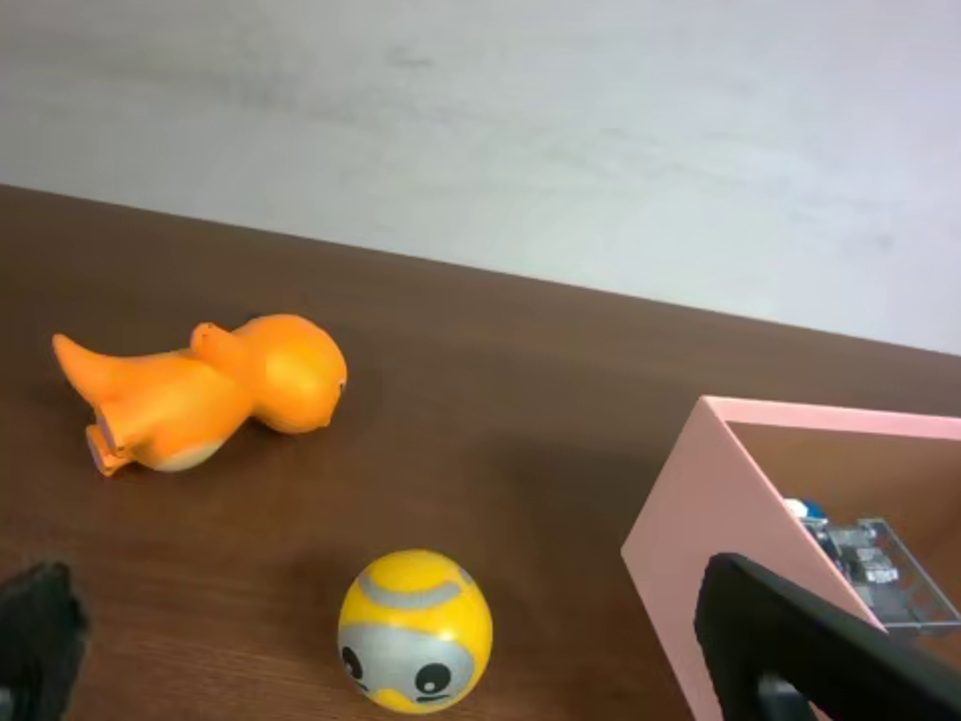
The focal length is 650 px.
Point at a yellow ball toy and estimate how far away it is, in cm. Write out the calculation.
Position in the image: (415, 629)
Edge pixels: (339, 632), (491, 632)
Size in pixels = 491 - 339 = 152 px
Actual size ~ 5.7 cm
Distance = focal length * actual size / size in pixels = 650 * 5.7 / 152 = 24.4 cm
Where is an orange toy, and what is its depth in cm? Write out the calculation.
Position in the image: (175, 399)
Edge pixels: (93, 405), (346, 381)
Size in pixels = sqrt((346 - 93)**2 + (405 - 381)**2) = 254 px
Actual size ~ 12.9 cm
Distance = focal length * actual size / size in pixels = 650 * 12.9 / 254 = 33.0 cm
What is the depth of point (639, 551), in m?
0.322
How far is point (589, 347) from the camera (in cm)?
52.8
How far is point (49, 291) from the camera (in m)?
0.470
